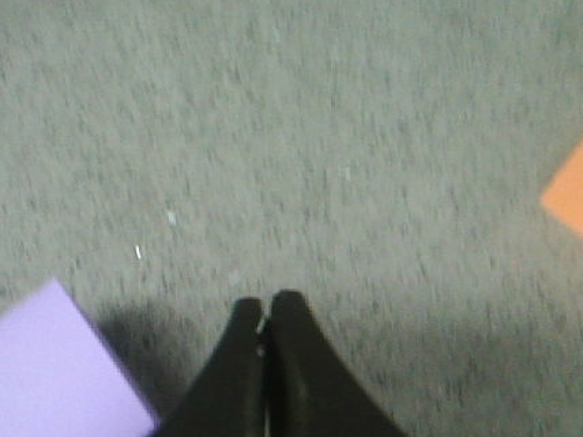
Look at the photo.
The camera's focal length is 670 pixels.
### Estimate depth: the spot at pixel column 367, row 248.
Options: 47 cm | 19 cm | 30 cm | 75 cm
30 cm

### Check which of the spot at pixel column 392, row 290 and the spot at pixel column 72, row 395 is farther from the camera.
Options: the spot at pixel column 72, row 395 | the spot at pixel column 392, row 290
the spot at pixel column 392, row 290

### the depth at the spot at pixel column 177, row 183?
Options: 31 cm | 65 cm | 45 cm
31 cm

### At what distance from the camera does the spot at pixel column 481, row 37 appear?
Options: 35 cm | 52 cm | 23 cm | 15 cm
35 cm

